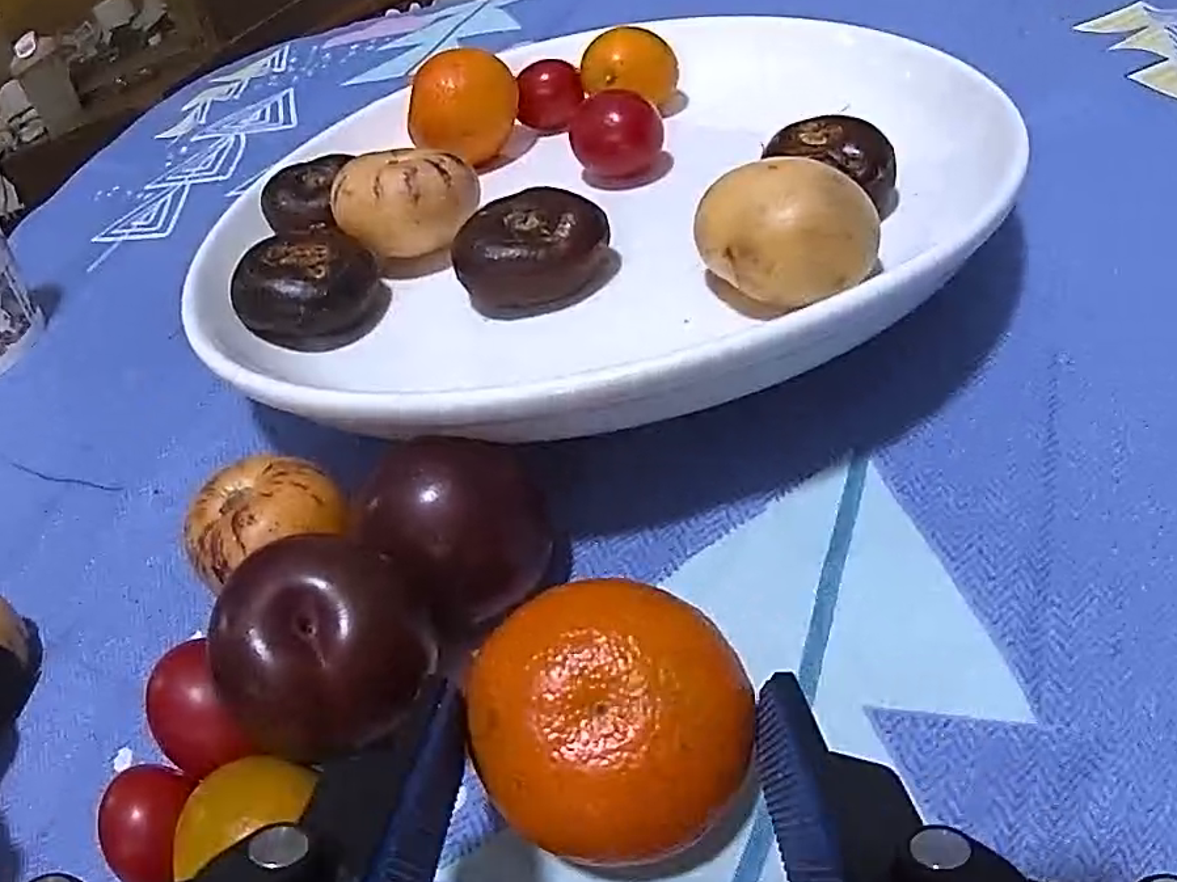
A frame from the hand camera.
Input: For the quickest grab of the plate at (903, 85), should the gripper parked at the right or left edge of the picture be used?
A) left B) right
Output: B
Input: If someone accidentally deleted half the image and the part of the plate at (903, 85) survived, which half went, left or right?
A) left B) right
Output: A
